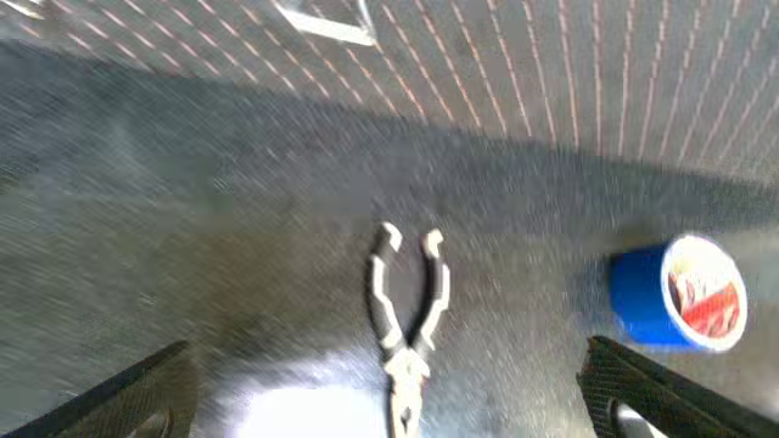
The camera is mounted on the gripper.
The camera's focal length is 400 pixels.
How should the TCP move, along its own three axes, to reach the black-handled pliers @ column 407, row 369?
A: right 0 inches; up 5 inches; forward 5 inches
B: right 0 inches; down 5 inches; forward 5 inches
B
